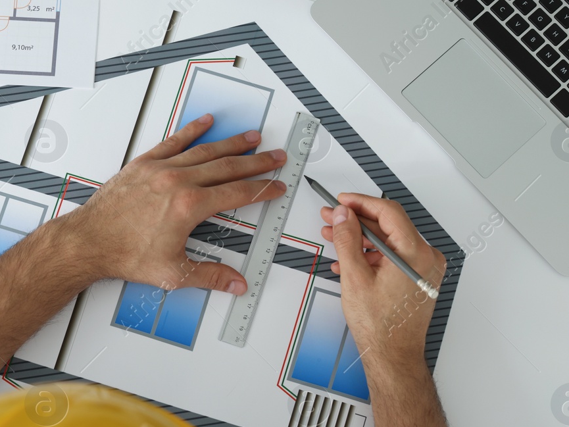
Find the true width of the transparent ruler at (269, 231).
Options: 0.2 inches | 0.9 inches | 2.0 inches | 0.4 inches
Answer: 0.9 inches
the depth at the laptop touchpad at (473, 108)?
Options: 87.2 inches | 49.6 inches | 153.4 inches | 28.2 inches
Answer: 28.2 inches
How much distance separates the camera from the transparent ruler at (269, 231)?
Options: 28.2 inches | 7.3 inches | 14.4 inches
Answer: 28.2 inches
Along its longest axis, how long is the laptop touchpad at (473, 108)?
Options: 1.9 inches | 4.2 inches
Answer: 4.2 inches
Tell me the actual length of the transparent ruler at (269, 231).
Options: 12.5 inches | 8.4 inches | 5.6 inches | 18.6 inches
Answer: 8.4 inches
